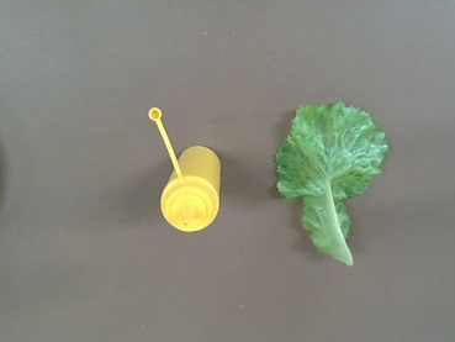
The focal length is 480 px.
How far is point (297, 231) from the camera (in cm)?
54.5
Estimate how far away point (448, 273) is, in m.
0.558
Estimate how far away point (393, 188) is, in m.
0.532
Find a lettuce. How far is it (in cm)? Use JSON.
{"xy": [331, 169], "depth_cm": 50.2}
